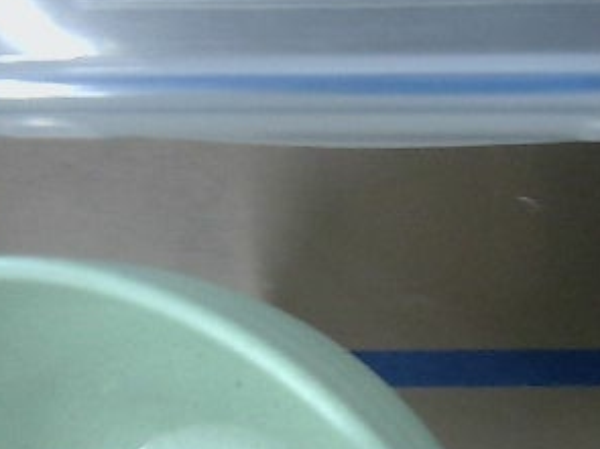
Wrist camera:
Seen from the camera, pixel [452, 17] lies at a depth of 22 centimeters.
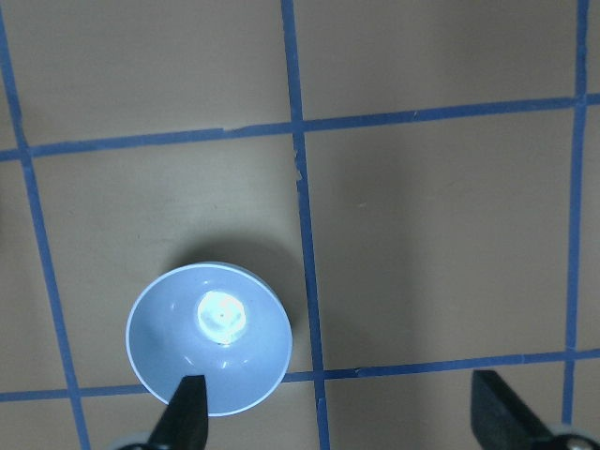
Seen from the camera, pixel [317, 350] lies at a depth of 43 centimeters.
